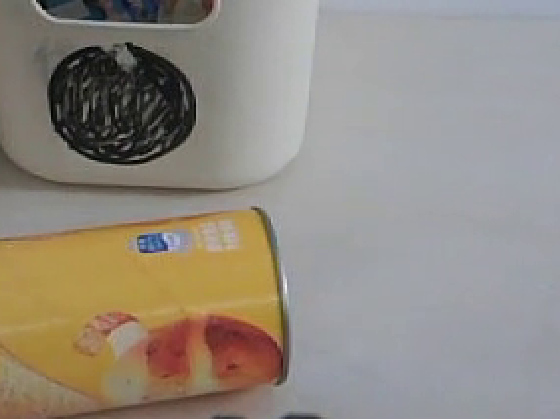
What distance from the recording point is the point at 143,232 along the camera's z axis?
34.3cm

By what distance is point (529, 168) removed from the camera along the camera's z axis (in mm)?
507

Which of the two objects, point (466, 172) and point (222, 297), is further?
point (466, 172)

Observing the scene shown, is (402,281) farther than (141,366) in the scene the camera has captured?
Yes

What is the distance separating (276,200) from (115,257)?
156 millimetres

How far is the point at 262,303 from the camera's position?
33.3 centimetres

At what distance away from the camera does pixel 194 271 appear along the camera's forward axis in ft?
1.091

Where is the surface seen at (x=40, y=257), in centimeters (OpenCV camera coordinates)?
(-8.1, 1.7, 33.2)

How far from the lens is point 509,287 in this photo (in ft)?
1.399

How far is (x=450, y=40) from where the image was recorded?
2.077 ft

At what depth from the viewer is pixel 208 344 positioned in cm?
33.3

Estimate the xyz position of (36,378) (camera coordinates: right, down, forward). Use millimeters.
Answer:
(-81, 56, 323)

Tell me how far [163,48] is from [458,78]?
225 mm

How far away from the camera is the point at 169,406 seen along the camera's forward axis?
0.364 metres

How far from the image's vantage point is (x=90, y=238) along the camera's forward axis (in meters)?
0.342

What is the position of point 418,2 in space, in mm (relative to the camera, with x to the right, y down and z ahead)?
(94, -140, 663)

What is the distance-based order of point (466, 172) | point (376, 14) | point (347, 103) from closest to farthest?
point (466, 172) < point (347, 103) < point (376, 14)

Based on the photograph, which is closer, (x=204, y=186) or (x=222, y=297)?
(x=222, y=297)

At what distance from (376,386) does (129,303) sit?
106 mm

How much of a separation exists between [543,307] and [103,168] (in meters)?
0.214

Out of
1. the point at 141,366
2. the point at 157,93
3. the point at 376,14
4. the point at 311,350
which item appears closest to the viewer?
the point at 141,366

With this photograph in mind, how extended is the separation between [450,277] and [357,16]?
0.920 ft

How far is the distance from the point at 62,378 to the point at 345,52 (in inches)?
13.76
